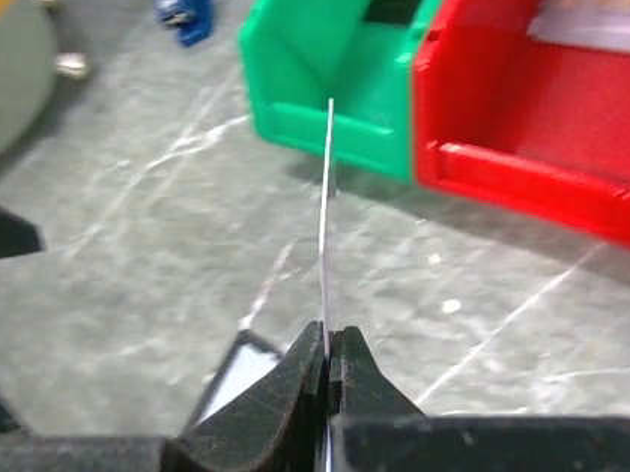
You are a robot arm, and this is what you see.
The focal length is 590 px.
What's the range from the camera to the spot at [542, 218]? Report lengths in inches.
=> 11.0
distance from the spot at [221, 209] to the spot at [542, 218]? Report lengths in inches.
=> 9.0
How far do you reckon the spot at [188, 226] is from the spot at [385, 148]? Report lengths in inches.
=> 7.0
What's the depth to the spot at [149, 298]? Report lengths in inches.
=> 17.0
